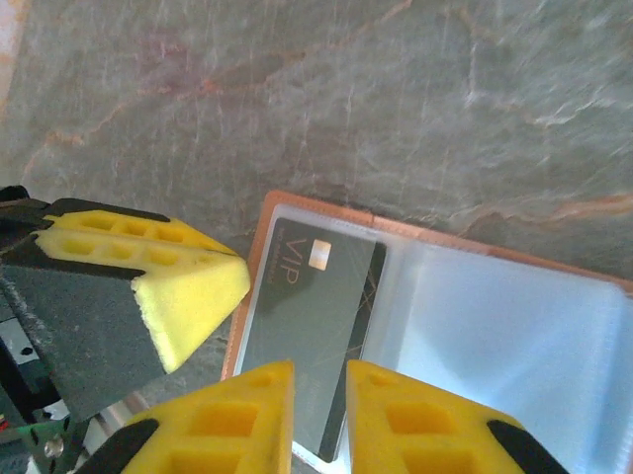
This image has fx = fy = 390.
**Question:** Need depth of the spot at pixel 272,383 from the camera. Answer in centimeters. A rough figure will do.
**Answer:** Depth: 8 centimeters.

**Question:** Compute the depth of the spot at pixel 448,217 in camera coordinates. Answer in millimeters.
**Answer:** Roughly 138 millimeters.

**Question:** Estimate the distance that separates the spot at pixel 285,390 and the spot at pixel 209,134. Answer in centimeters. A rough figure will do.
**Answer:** roughly 17 centimeters

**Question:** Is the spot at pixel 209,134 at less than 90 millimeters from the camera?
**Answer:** no

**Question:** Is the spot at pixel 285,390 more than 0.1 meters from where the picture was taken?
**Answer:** no

